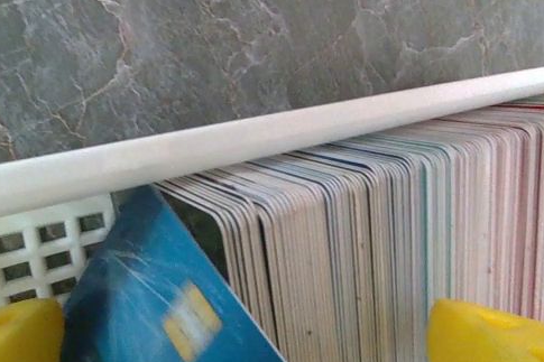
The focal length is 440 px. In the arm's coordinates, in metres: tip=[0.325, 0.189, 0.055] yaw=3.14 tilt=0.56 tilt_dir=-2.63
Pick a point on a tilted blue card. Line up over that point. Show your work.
Tilted blue card: at (163, 339)
Spot straight below the gripper: (247, 320)
Error right in the image: about -0.020 m
Error up in the image: about 0.007 m (measured in the arm's xy plane; from this camera angle, the point appears below the landing spot)
Image right, in the arm's axes = (cos(yaw), sin(yaw)) = (cos(3.14), sin(3.14)) = (-1.000, 0.002)
Image up, in the arm's axes = (-sin(yaw), cos(yaw)) = (-0.002, -1.000)
Move = error right * image right + error up * image up = -0.020 * (-1.000, 0.002) + 0.007 * (-0.002, -1.000) = (0.020, -0.007) m
Goal = tip + move = (0.325, 0.189) + (0.020, -0.007) = (0.345, 0.182) m
Length of the move = sqrt(0.020^2 + (-0.007)^2) = 0.021 m
Already lined up (within 0.02 m)? 0.021 >= 0.02, so no
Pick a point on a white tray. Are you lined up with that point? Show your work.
White tray: at (219, 150)
Spot straight below the gripper: (247, 320)
Error right in the image: about -0.007 m
Error up in the image: about 0.038 m
Image right, in the arm's axes = (cos(yaw), sin(yaw)) = (cos(3.14), sin(3.14)) = (-1.000, 0.002)
Image up, in the arm's axes = (-sin(yaw), cos(yaw)) = (-0.002, -1.000)
Move = error right * image right + error up * image up = -0.007 * (-1.000, 0.002) + 0.038 * (-0.002, -1.000) = (0.007, -0.038) m
Goal = tip + move = (0.325, 0.189) + (0.007, -0.038) = (0.332, 0.151) m
Length of the move = sqrt(0.007^2 + (-0.038)^2) = 0.039 m
Lined up (within 0.02 m)? 0.039 >= 0.02, so no
